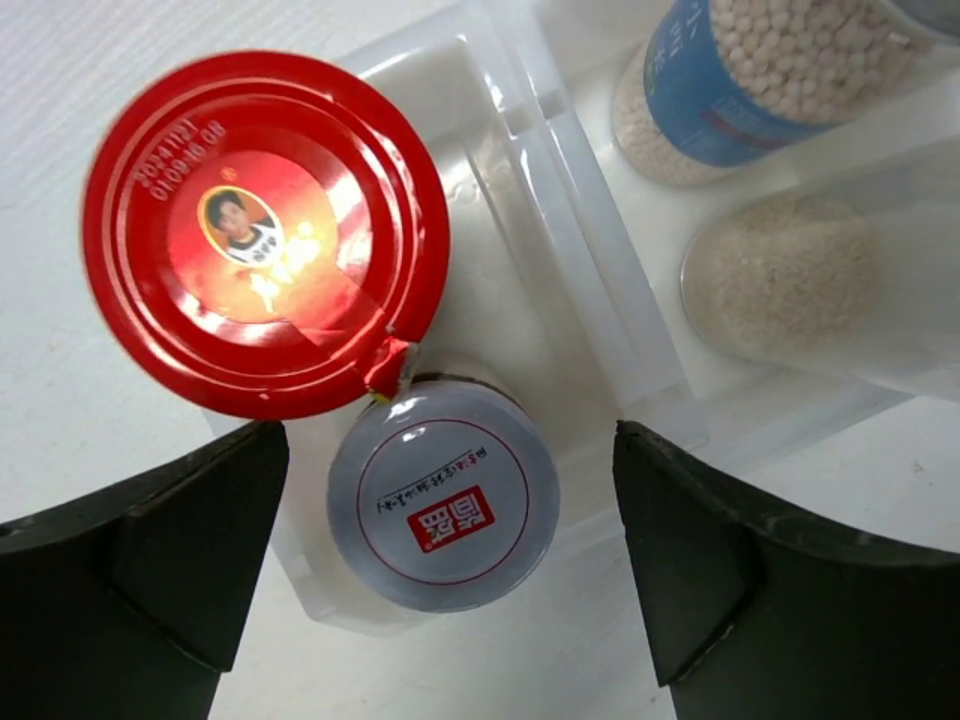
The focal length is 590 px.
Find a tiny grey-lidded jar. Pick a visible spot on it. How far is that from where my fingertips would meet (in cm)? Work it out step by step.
Where the fingertips would meet: at (447, 432), depth ≈ 14.9 cm
Tiny grey-lidded jar: at (441, 492), depth ≈ 14.8 cm
Ahead = object depth - fingertip depth = 14.8 - 14.9 = -0.1 cm
Right of the fingertips ≈ -0.1 cm
Down from the fingertips ≈ 1.5 cm
Straight-line distance = √(ahead² + right² + down²) = √((-0.1)² + (-0.1)² + 1.5²) = 1.5 cm
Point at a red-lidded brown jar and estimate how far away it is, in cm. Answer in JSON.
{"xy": [261, 233], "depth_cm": 10.2}
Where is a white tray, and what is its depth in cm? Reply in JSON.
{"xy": [587, 285], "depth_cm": 16.5}
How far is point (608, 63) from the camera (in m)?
0.232
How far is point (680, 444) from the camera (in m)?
0.174
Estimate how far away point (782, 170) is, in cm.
23.7
